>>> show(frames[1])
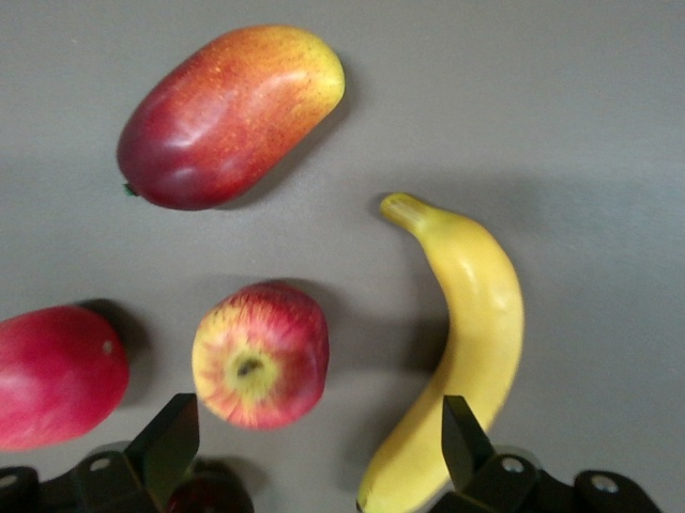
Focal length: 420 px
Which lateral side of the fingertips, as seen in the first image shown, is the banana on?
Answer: Right.
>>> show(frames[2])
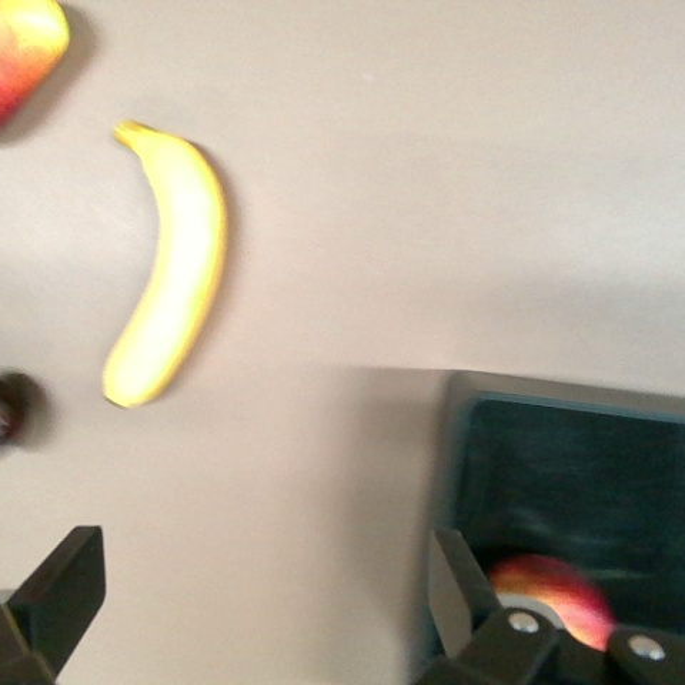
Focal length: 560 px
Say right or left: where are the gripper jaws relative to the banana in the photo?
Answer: Right.
